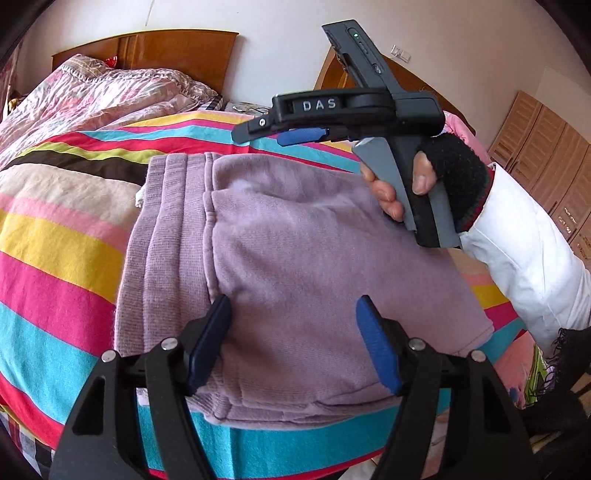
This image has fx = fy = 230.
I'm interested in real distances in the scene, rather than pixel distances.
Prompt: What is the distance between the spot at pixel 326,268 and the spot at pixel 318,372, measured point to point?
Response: ~6.2 centimetres

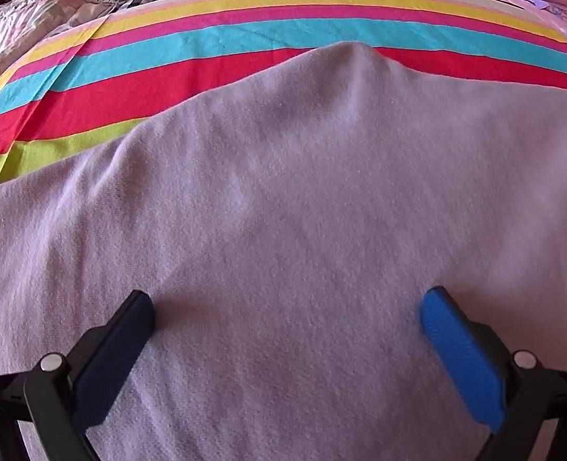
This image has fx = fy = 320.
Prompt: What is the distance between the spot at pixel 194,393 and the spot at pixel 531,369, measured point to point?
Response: ~11.5 centimetres

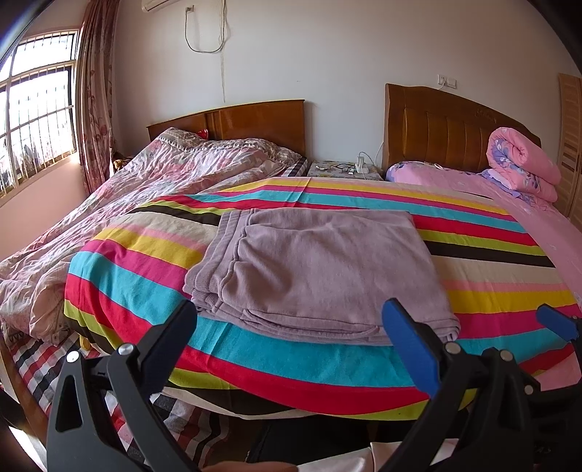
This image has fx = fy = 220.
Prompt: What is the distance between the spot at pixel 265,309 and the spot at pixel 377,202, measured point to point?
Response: ~41.9 centimetres

